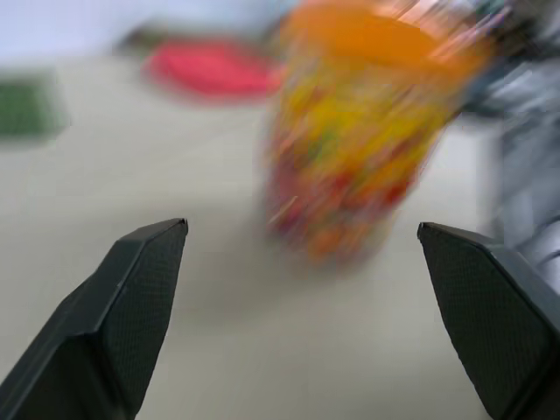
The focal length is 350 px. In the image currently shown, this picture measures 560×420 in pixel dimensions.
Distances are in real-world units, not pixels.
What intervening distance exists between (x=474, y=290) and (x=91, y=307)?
77 millimetres

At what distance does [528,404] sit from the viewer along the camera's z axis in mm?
60

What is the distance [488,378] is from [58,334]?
0.264 ft

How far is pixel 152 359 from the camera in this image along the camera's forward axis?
0.075m

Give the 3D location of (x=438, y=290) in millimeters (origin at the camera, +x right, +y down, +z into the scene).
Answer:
(43, 21, 92)

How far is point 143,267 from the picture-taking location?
71mm

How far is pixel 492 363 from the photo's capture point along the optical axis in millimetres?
68

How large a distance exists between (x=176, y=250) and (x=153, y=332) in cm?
2.5

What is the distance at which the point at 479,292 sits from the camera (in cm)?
7.3

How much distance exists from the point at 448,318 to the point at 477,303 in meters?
0.014

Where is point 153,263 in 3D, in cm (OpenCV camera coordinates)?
(-2.8, 1.2, 7.6)

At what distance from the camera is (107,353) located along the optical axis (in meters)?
0.058

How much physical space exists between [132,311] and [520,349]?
0.236 feet

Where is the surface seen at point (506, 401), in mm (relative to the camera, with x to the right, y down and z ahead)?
(43, 36, 64)

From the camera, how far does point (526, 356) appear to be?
6.0cm

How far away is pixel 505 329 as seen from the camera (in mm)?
65

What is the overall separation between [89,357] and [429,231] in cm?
8.9

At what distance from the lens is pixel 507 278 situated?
6.5 cm
